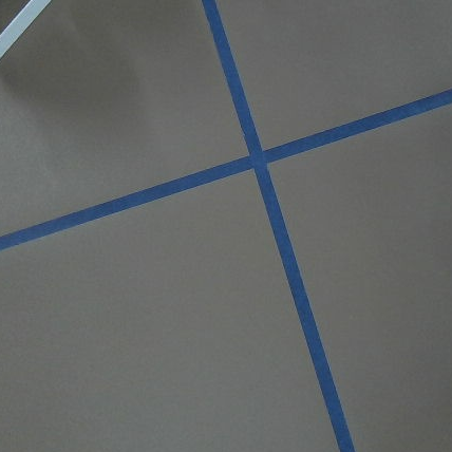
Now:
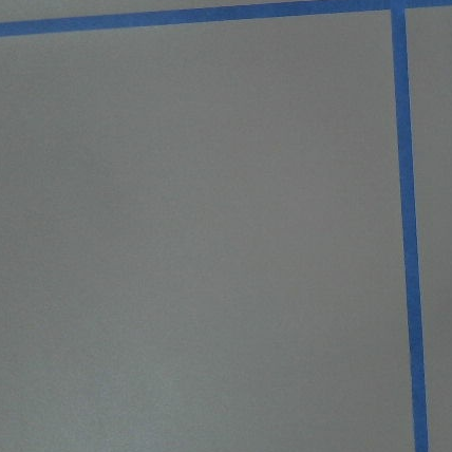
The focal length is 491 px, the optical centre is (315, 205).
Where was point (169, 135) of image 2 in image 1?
[73, 337]
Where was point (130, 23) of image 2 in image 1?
[18, 240]
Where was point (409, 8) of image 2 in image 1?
[270, 163]
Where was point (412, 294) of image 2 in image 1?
[345, 442]
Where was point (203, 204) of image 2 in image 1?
[117, 398]
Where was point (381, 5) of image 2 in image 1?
[244, 166]
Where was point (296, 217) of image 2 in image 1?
[210, 389]
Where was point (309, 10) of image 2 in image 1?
[179, 187]
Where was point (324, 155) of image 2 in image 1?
[224, 321]
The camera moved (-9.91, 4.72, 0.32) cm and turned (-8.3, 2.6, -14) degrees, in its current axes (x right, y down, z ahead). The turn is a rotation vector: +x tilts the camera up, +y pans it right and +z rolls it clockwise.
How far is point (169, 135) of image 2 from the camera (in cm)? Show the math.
Match in image 1: (73, 337)
Lens distortion: small
With the camera's turn undone = (73, 337) rotated by (8.3, -2.6, 14) degrees = (33, 201)
Shift in x = 33 − 169 = -136 px
Pixels from centre = 33 − 315 = -282 px
Depth = (focal length × move right − pixels from centre × move ahead) / shift = (491 × (-9.91) − (-282) × 0.32) / (-136) = (-4865.81 − (-90.24)) / (-136) = -4775.57 / (-136) = 35.1 cm
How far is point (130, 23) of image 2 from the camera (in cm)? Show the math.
Match in image 1: (18, 240)
Lens distortion: small
With the camera's turn undone = (18, 240) rotated by (8.3, -2.6, 14) degrees = (-7, 91)
Shift in x = -7 − 130 = -137 px
Pixels from centre = -7 − 315 = -322 px
Depth = (focal length × move right − pixels from centre × move ahead) / shift = (491 × (-9.91) − (-322) × 0.32) / (-137) = (-4865.81 − (-103.04)) / (-137) = -4762.77 / (-137) = 34.8 cm
